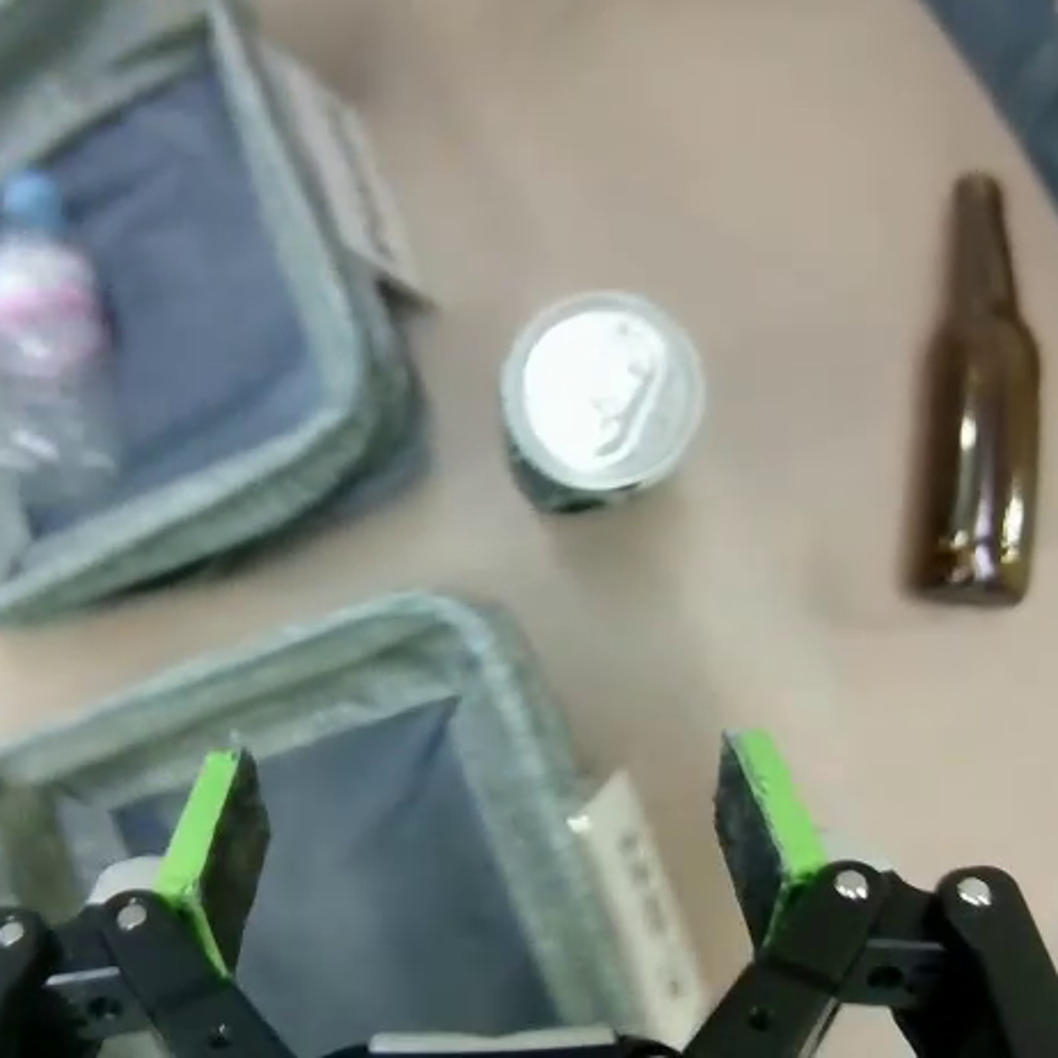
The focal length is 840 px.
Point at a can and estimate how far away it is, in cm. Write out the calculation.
Pixel: (603, 372)
Edge pixels: (505, 413), (705, 385)
Apparent size = √((705 - 505)² + (413 - 385)²) = 202 px
Physical size ≈ 5.6 cm
Distance from the camera = focal length × physical size / apparent size = 840 × 5.6 / 202 = 23.3 cm
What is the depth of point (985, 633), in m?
0.316
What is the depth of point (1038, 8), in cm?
32.3
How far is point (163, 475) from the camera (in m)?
0.361
